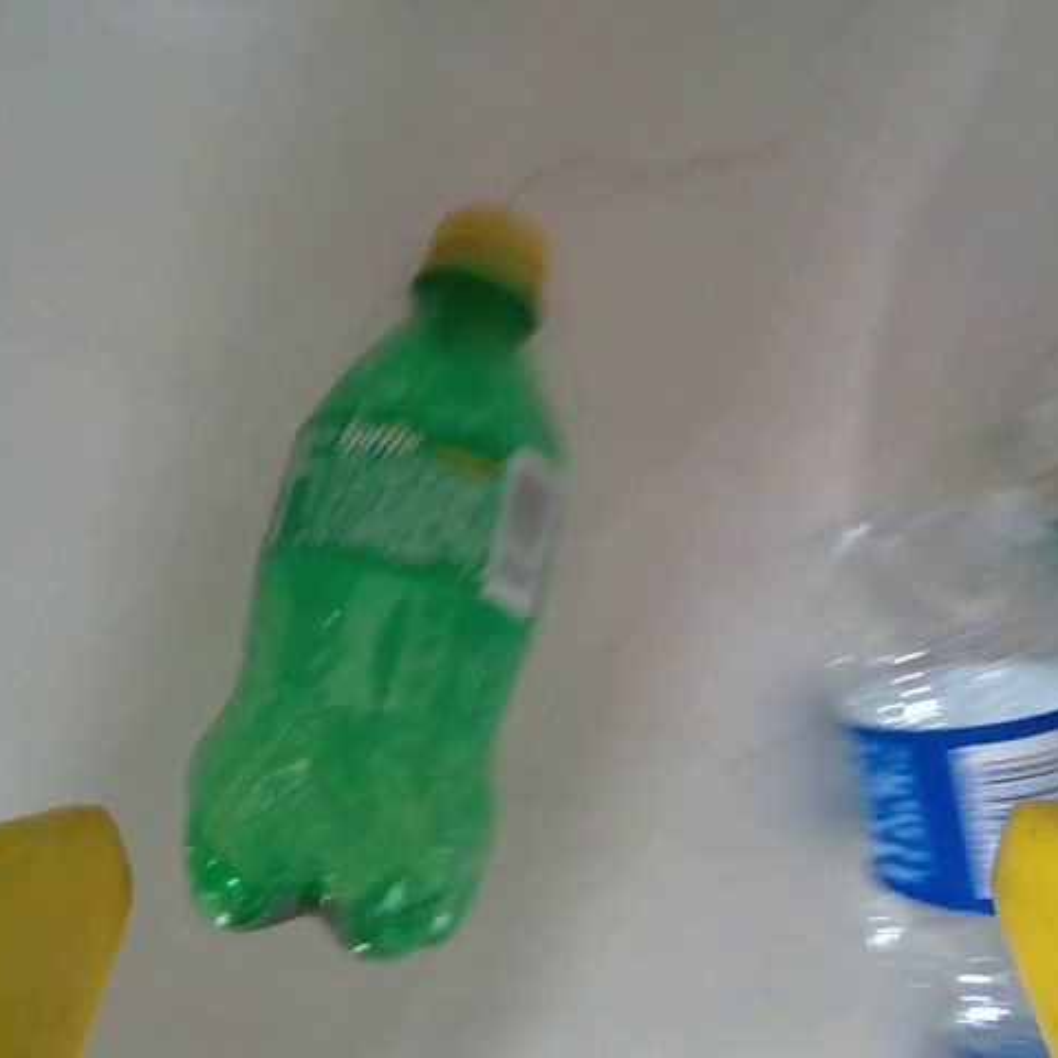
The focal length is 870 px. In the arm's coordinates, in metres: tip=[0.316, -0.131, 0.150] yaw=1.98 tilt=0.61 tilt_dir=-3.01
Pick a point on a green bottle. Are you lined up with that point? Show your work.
Green bottle: pixel (389, 706)
Spot straight below the gripper: (484, 760)
Gap right in the picture ≈ -0.018 m
Gap up in the picture ≈ 0.011 m
Picture right, in the arm's axes = (cos(yaw), sin(yaw)) = (cos(1.98), sin(1.98)) = (-0.398, 0.917)
Picture up, in the arm's axes = (-sin(yaw), cos(yaw)) = (-0.917, -0.398)
Move = gap right · picture right + gap up · picture up = -0.018 · (-0.398, 0.917) + 0.011 · (-0.917, -0.398) = (-0.003, -0.021) m
Target = tip + move = (0.316, -0.131) + (-0.003, -0.021) = (0.313, -0.152) m
Length of the move = √((-0.003)² + (-0.021)²) = 0.021 m
Lined up (within 0.02 m)? 0.021 ≥ 0.02, so no
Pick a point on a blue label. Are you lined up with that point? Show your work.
Blue label: pixel (973, 772)
Spot straight below the gripper: (484, 760)
Gap right in the picture ≈ 0.104 m
Gap up in the picture ≈ -0.006 m
Picture right, in the arm's axes = (cos(yaw), sin(yaw)) = (cos(1.98), sin(1.98)) = (-0.398, 0.917)
Picture up, in the arm's axes = (-sin(yaw), cos(yaw)) = (-0.917, -0.398)
Move = gap right · picture right + gap up · picture up = 0.104 · (-0.398, 0.917) + (-0.006) · (-0.917, -0.398) = (-0.036, 0.098) m
Target = tip + move = (0.316, -0.131) + (-0.036, 0.098) = (0.280, -0.033) m
Length of the move = √((-0.036)² + 0.098²) = 0.104 m
Lined up (within 0.02 m)? 0.104 ≥ 0.02, so no
